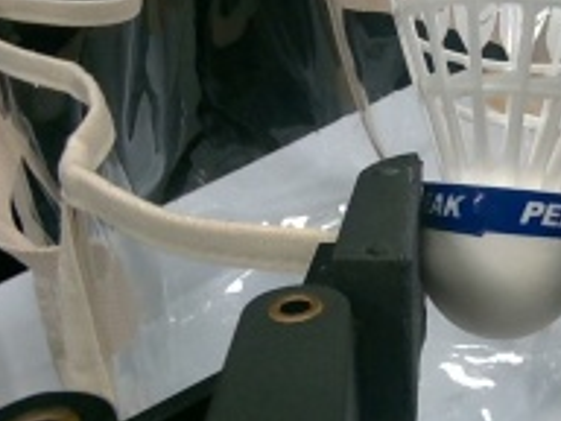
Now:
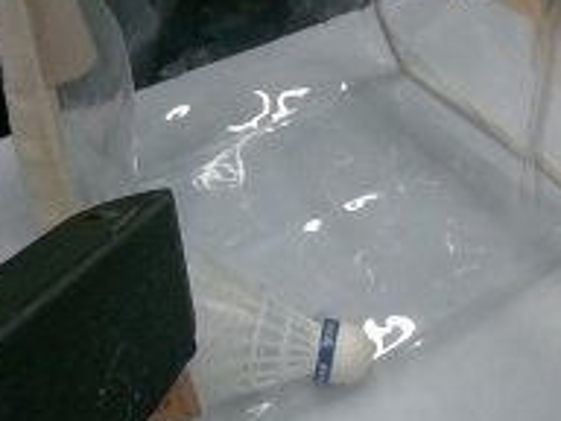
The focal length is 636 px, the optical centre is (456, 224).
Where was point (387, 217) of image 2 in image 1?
hidden
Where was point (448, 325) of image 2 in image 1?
out of view
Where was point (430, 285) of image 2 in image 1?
out of view
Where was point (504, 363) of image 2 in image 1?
out of view
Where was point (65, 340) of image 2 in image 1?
on the gripper
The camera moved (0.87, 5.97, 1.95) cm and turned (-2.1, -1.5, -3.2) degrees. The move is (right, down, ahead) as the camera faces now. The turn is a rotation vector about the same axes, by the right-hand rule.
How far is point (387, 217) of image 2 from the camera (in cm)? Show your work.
Same point in image 1: hidden, so can't triangulate
Estimated depth ~ 33.8 cm
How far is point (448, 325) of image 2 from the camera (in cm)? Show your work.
Same point in image 1: out of view, so can't triangulate
Estimated depth ~ 28.5 cm
